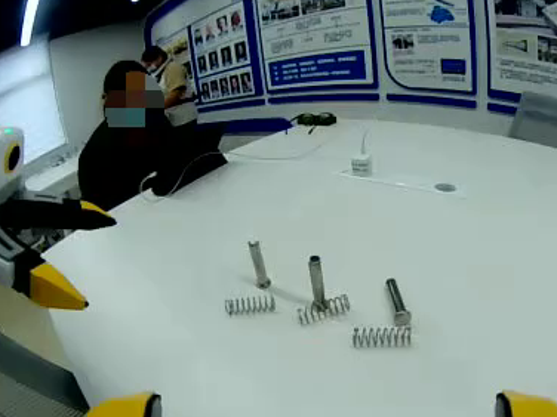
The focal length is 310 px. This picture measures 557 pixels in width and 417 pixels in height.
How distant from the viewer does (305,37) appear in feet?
7.93

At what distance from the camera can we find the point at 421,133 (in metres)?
0.91

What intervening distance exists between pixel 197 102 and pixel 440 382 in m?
4.08

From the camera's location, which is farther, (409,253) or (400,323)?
(409,253)

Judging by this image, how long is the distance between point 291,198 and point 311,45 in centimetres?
233.5

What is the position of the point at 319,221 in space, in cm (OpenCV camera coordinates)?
(6.1, 1.9, 46.6)

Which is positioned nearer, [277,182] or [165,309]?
[165,309]

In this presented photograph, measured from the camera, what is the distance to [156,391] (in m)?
0.23

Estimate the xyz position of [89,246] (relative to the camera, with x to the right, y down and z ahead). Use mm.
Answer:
(-397, 62, 560)

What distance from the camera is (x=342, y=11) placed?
2090 mm

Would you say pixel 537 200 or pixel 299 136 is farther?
pixel 299 136

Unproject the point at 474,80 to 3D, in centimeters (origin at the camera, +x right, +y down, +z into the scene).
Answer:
(126.7, -93.1, 168.1)

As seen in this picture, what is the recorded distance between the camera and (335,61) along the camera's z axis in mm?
2349

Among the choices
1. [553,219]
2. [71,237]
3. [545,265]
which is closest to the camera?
[545,265]

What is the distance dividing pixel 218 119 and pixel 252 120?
1.974 feet

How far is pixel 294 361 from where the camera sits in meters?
0.24

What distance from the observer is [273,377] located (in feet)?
0.75

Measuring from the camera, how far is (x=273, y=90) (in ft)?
9.59

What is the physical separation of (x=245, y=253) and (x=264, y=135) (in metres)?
2.99

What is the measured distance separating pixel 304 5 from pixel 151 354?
2779 millimetres

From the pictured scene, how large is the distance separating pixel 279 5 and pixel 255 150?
2.24 m

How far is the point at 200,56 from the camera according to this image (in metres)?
3.38

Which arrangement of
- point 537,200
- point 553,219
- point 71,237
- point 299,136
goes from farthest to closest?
point 299,136, point 71,237, point 537,200, point 553,219
